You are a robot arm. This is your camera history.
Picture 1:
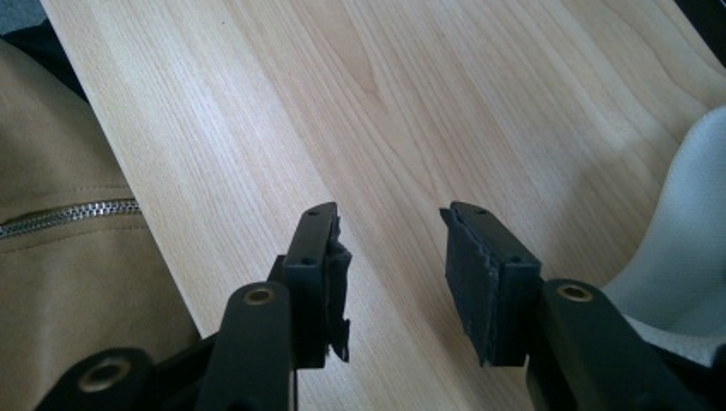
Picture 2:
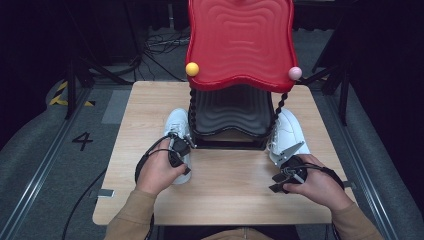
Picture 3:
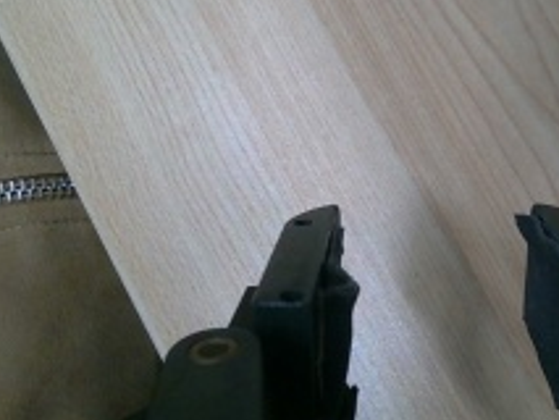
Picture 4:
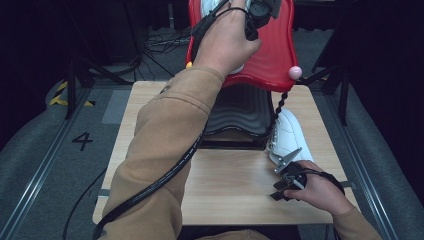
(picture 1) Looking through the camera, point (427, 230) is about 156 millimeters away.
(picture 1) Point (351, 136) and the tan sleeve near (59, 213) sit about 146 millimeters from each other.
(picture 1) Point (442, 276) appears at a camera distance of 154 millimeters.
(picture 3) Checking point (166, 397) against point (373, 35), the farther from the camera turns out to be point (373, 35).
